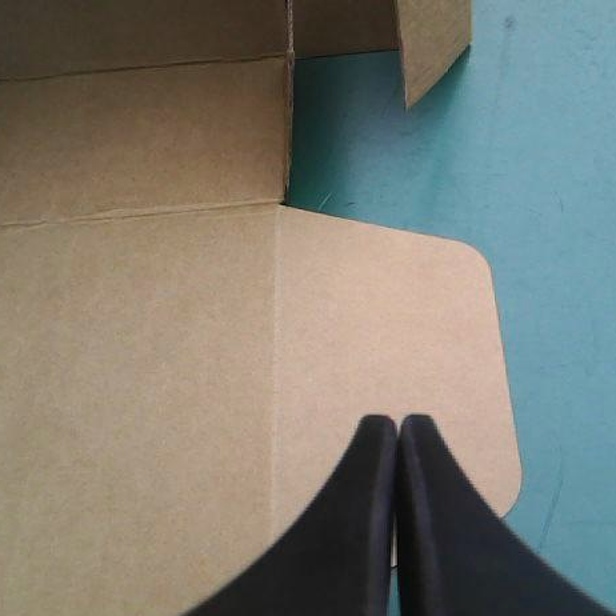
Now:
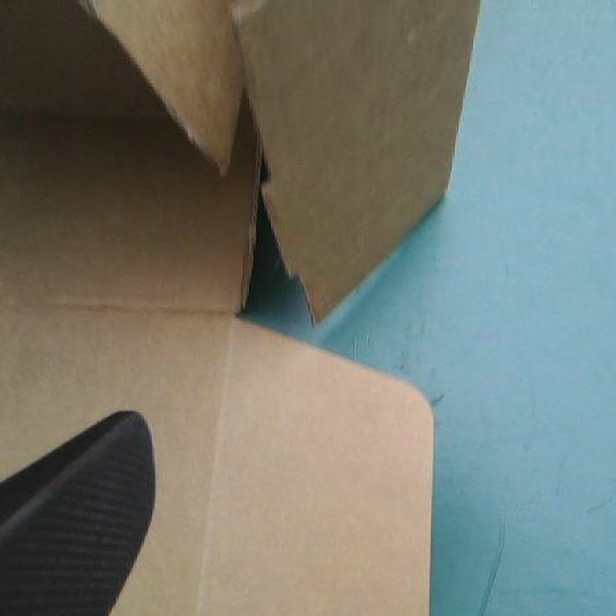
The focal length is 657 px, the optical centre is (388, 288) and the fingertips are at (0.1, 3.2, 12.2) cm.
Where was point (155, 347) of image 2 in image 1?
[204, 239]
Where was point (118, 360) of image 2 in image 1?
[169, 255]
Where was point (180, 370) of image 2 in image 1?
[231, 255]
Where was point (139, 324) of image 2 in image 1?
[187, 223]
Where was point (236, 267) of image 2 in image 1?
[276, 163]
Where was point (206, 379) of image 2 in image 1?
[257, 260]
